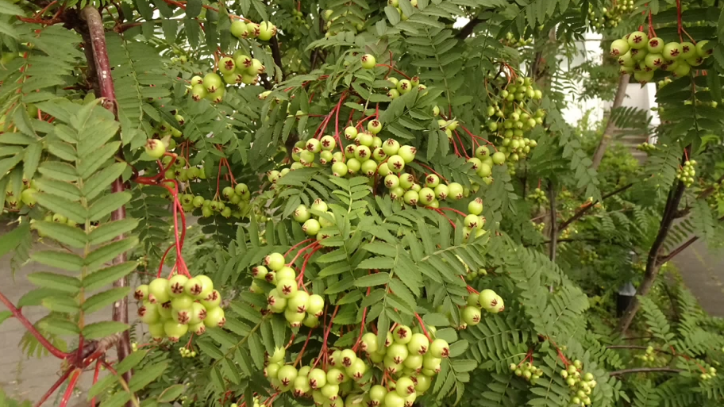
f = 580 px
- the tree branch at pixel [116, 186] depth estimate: 63 cm
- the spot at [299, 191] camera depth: 73 cm
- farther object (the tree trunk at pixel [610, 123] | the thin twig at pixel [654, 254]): the tree trunk
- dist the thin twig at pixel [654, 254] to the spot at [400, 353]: 126 cm
